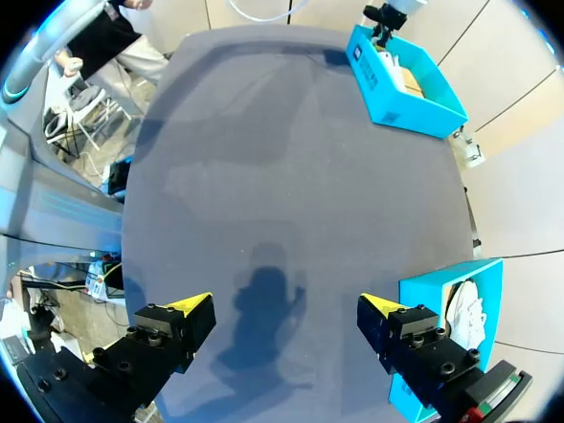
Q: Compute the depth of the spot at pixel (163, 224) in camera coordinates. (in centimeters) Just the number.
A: 38.4
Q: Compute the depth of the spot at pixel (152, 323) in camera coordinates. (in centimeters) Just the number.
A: 6.2
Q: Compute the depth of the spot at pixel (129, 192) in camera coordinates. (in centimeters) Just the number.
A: 39.4
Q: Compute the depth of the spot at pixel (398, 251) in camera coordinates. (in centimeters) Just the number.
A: 39.8
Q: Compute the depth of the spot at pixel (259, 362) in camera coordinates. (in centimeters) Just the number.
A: 33.0
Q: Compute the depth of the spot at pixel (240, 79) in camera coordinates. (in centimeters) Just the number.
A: 48.3
